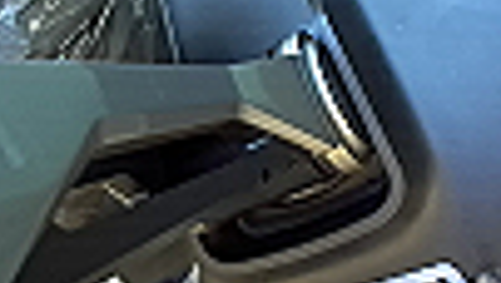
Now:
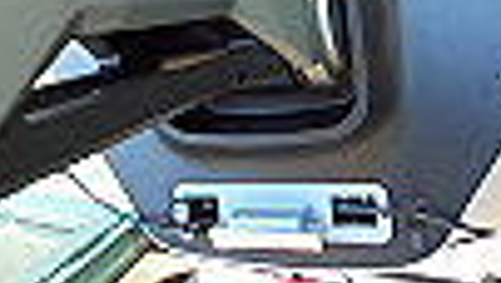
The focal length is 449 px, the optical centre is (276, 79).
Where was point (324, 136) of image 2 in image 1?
[371, 225]
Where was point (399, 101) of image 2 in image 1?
[432, 168]
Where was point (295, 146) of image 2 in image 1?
[344, 247]
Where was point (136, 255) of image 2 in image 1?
out of view
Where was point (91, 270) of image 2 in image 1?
out of view
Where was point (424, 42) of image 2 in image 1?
[434, 103]
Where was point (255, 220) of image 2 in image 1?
out of view
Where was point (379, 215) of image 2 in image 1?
out of view
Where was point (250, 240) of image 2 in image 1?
out of view
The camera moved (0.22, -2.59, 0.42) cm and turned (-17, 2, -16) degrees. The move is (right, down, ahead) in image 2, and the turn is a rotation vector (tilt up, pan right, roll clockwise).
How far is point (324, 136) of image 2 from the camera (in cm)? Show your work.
Same point in image 1: (371, 225)
Lens distortion: small
Corrected for the turn = (371, 225) rotated by (17, -2, 16) degrees = (327, 105)
Shift in y = 105 - 136 = -31 px
Pixels from centre = 105 - 79 = 26 px
Depth = (focal length × move down - pixels from centre × move ahead) / shift = (449 × (-2.59) - 26 × 0.42) / (-31) = (-1162.91 - 10.92) / (-31) = -1173.83 / (-31) = 37.9 cm
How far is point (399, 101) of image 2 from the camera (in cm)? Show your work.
Same point in image 1: (432, 168)
Lens distortion: small
Corrected for the turn = (432, 168) rotated by (17, -2, 16) degrees = (400, 71)
Shift in y = 71 - 101 = -30 px
Pixels from centre = 71 - 79 = -8 px
Depth = (focal length × move down - pixels from centre × move ahead) / shift = (449 × (-2.59) - (-8) × 0.42) / (-30) = (-1162.91 - (-3.36)) / (-30) = -1159.55 / (-30) = 38.7 cm
